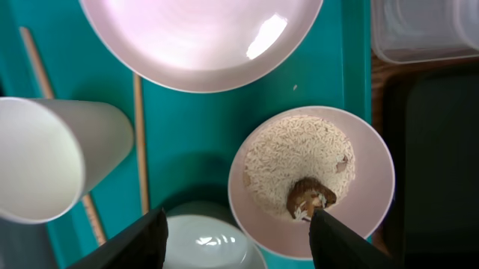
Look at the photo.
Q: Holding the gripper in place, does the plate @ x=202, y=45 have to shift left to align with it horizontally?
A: No
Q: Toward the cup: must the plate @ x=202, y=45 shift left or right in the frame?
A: Left
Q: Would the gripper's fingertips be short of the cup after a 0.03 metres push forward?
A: Yes
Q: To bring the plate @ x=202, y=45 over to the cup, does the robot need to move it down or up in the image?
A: Down
